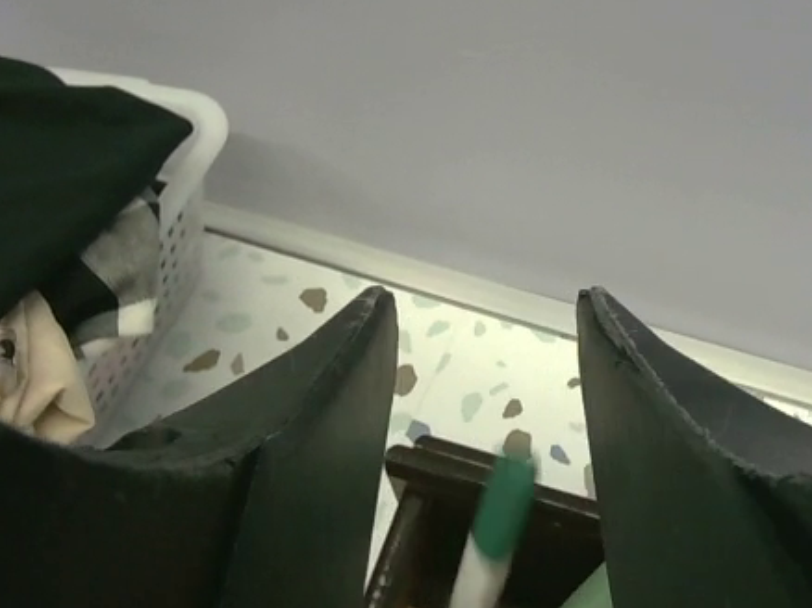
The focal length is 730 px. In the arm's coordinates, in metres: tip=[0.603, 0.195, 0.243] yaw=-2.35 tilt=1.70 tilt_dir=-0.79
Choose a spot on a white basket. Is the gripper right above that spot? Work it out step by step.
White basket: at (180, 215)
Going straight down, the gripper lands at: (491, 482)
Gap right in the image ~ -0.148 m
Gap up in the image ~ 0.155 m
Image right, in the arm's axes = (cos(yaw), sin(yaw)) = (cos(-2.35), sin(-2.35)) = (-0.703, -0.711)
Image up, in the arm's axes = (-sin(yaw), cos(yaw)) = (0.711, -0.703)
Move = gap right * image right + gap up * image up = -0.148 * (-0.703, -0.711) + 0.155 * (0.711, -0.703) = (0.214, -0.004) m
Target = tip + move = (0.603, 0.195) + (0.214, -0.004) = (0.817, 0.191) m
Distance to move = sqrt(0.214**2 + (-0.004)**2) = 0.214 m
Lined up (within 0.02 m)? 0.214 >= 0.02, so no
